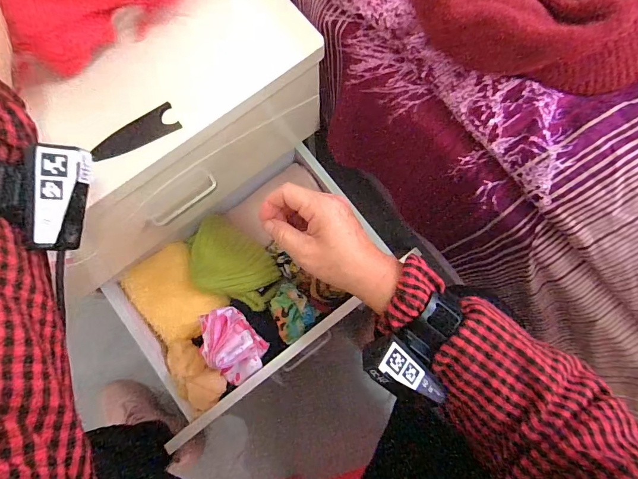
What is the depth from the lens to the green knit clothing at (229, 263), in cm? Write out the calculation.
Opposite edges: (190, 237), (271, 296)
Real size parallel to the image plane ≈ 16.8 cm
Apparent size = √((271 − 190)² + (296 − 237)²) = 100 px
Focal length ≈ 370 px
Depth = focal length × real size / apparent size = 370 × 16.8 / 100 = 62.2 cm
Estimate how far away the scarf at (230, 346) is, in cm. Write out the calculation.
Opposite edges: (204, 315), (254, 373)
Real size parallel to the image plane ≈ 11.5 cm
Apparent size = √((254 − 204)² + (373 − 315)²) = 77 px
Depth = focal length × real size / apparent size = 370 × 11.5 / 77 = 55.3 cm
